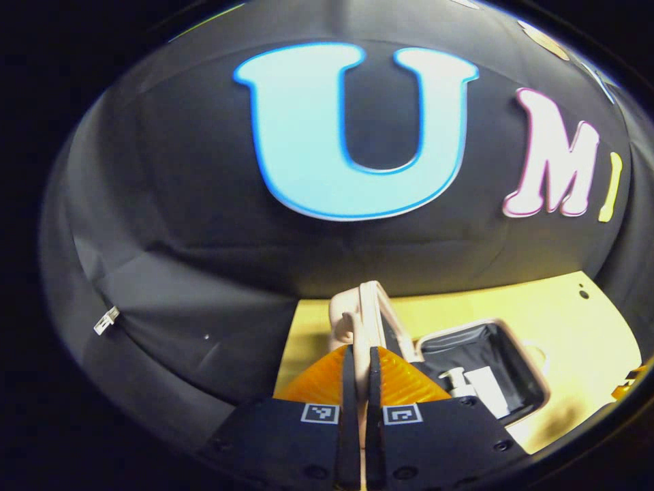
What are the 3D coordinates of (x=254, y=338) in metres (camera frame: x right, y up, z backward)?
(-0.233, -0.311, -0.590)

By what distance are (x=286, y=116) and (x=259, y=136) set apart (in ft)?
0.142

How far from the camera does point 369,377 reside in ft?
0.304

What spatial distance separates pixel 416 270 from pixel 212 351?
1.968 feet

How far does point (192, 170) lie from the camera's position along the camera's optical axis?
0.267 m

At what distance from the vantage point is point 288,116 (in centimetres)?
22.0

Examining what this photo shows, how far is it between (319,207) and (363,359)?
9.22 inches

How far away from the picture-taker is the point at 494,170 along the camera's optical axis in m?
0.254

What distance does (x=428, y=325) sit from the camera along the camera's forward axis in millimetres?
475

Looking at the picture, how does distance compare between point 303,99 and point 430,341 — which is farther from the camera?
point 430,341

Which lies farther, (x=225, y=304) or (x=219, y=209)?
(x=225, y=304)

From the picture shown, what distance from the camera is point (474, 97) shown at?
18.3 cm

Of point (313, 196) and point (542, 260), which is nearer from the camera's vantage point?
point (313, 196)

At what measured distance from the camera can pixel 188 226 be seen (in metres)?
0.334

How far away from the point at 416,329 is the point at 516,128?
1.759 feet

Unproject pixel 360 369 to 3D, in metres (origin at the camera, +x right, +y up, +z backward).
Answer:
(0.015, -0.077, -0.102)

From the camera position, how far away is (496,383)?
0.853ft
